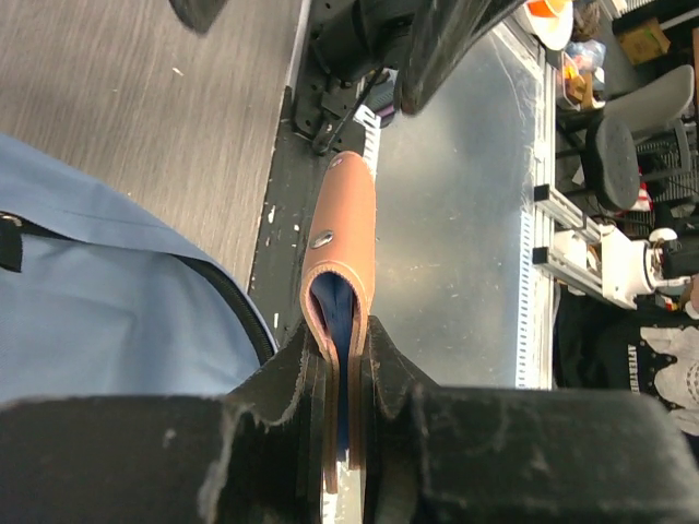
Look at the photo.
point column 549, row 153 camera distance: 83 cm
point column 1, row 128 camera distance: 26 cm
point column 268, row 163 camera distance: 39 cm
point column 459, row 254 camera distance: 59 cm
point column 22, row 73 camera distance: 27 cm
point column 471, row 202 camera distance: 62 cm
